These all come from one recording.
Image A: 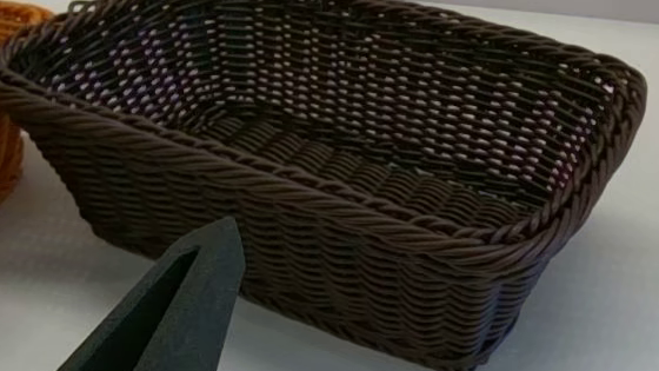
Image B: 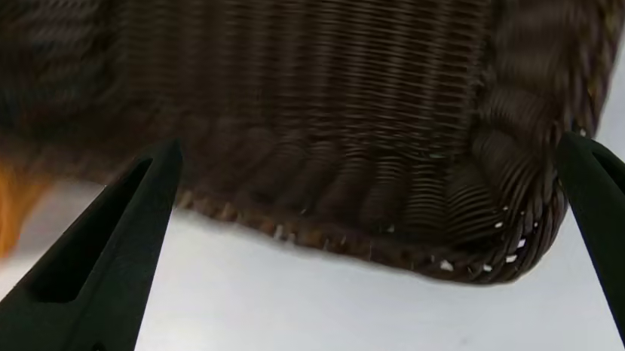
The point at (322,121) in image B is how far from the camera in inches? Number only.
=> 11.8
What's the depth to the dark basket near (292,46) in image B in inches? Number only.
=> 11.6
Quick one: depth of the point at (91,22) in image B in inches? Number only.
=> 11.9
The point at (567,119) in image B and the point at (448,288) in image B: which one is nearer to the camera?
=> point at (567,119) in image B
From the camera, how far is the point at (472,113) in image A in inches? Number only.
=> 17.5
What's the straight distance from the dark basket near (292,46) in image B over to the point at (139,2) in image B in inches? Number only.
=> 4.0
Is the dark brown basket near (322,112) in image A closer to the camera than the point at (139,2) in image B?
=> Nope
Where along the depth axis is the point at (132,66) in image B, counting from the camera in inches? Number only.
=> 12.4
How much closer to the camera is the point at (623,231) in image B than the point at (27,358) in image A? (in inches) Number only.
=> 10.7
